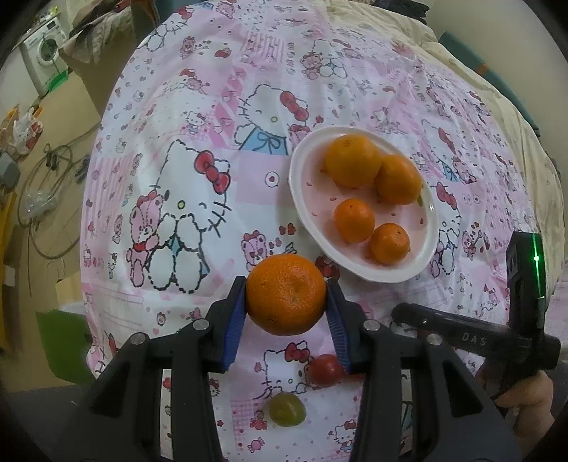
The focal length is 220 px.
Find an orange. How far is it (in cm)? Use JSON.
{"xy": [284, 291], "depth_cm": 9.9}
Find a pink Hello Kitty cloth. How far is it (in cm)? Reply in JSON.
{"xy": [212, 106], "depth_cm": 22.3}
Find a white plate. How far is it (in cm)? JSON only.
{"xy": [316, 194], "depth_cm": 22.9}
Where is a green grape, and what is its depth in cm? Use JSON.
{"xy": [287, 409], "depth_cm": 12.6}
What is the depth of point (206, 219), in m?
0.172
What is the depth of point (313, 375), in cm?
14.9
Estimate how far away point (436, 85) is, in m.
0.403
